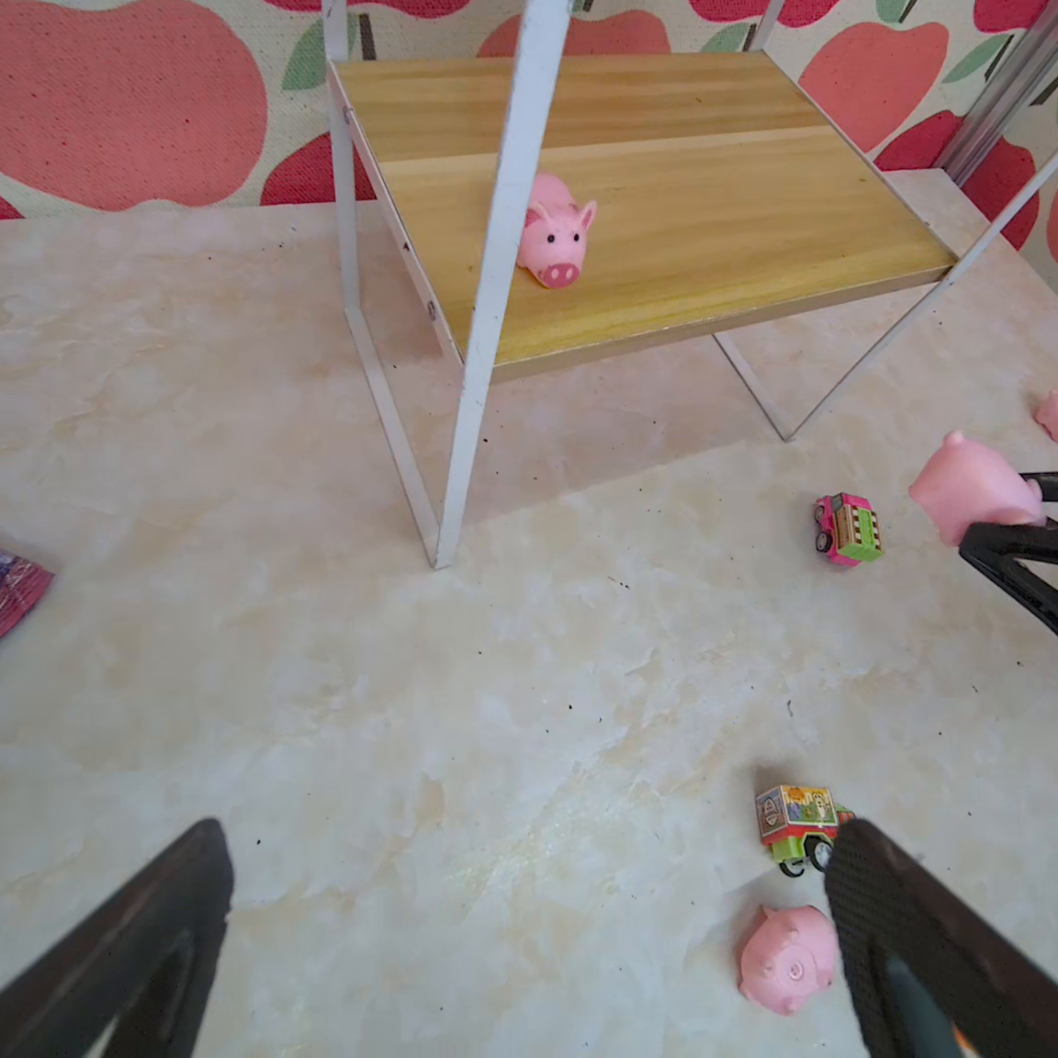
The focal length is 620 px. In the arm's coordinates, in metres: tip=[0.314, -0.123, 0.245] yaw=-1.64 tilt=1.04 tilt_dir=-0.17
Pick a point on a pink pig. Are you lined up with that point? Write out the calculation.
Pink pig: at (556, 225)
Where the gripper would land, going straight down: (448, 896)
Gap right in the picture ~ 0.021 m
Gap up in the picture ~ 0.210 m
Picture right, in the arm's axes = (cos(yaw), sin(yaw)) = (cos(-1.64), sin(-1.64)) = (-0.069, -0.998)
Picture up, in the arm's axes = (-sin(yaw), cos(yaw)) = (0.998, -0.069)
Move = gap right * picture right + gap up * picture up = 0.021 * (-0.069, -0.998) + 0.210 * (0.998, -0.069) = (0.208, -0.035) m
Goal = tip + move = (0.314, -0.123) + (0.208, -0.035) = (0.522, -0.158) m
Length of the move = sqrt(0.208**2 + (-0.035)**2) = 0.211 m
Lined up (within 0.02 m)? 0.211 >= 0.02, so no
